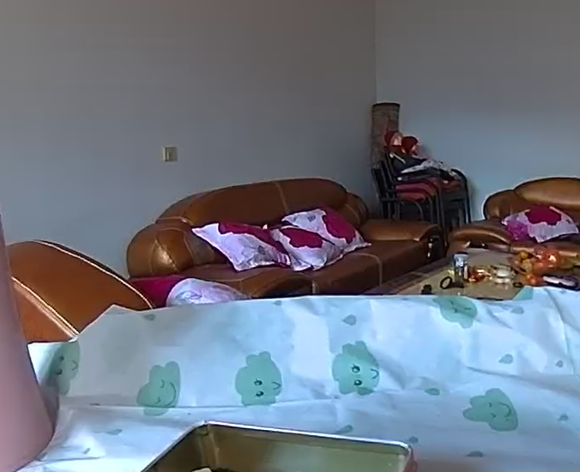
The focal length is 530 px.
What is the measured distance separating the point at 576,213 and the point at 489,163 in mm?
1021

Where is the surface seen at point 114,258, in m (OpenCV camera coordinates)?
(-0.964, 0.087, 2.773)

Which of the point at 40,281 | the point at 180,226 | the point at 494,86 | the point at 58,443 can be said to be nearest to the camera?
the point at 58,443

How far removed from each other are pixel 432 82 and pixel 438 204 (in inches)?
50.87

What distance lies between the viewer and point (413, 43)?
15.576 feet

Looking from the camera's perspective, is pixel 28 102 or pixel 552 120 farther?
pixel 552 120

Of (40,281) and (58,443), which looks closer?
(58,443)

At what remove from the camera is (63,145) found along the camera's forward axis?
2.527 metres

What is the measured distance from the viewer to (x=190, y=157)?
3.227 metres

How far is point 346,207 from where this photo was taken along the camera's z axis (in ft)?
12.927

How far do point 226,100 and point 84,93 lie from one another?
1085 mm

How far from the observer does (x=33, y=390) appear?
1.377 feet

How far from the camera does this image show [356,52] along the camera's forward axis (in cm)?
471.8

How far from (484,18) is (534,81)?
2.567 feet

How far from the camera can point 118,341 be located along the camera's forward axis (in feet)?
1.674

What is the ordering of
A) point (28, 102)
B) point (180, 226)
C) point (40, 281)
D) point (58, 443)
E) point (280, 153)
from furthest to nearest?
point (280, 153) > point (180, 226) > point (28, 102) > point (40, 281) > point (58, 443)

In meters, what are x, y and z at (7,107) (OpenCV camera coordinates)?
(-1.396, -0.683, 2.256)

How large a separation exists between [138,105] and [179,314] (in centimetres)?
262.9

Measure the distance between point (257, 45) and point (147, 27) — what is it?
99.4 centimetres

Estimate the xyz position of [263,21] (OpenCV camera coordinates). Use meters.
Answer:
(-0.259, -1.601, 3.703)

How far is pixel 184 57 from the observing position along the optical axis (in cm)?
315.3

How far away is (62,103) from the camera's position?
2.509 metres

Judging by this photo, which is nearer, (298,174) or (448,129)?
(298,174)
